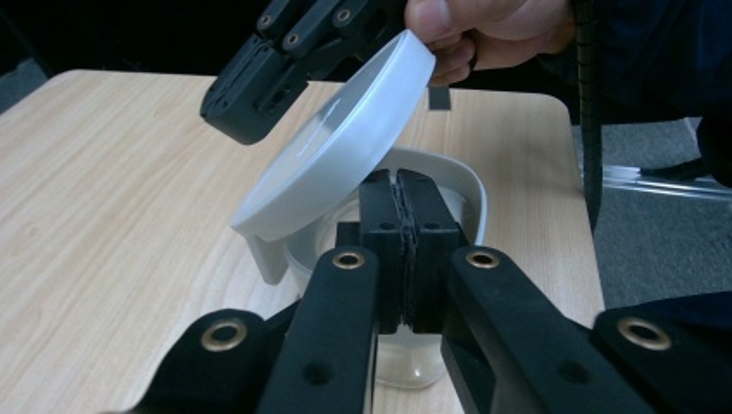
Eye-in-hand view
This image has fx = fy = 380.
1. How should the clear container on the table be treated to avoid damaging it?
Grip it gently and don't squeeze hard.
2. How much distance separates the camera from the lid @ (346,147), in mm? No need to be exact.
The lid @ (346,147) lies at roughly 92 mm from the camera.
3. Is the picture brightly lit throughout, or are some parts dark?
The table is fairly well lit, but the background at the top is very dark.
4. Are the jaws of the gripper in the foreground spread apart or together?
They are together, with almost no gap between the tips.
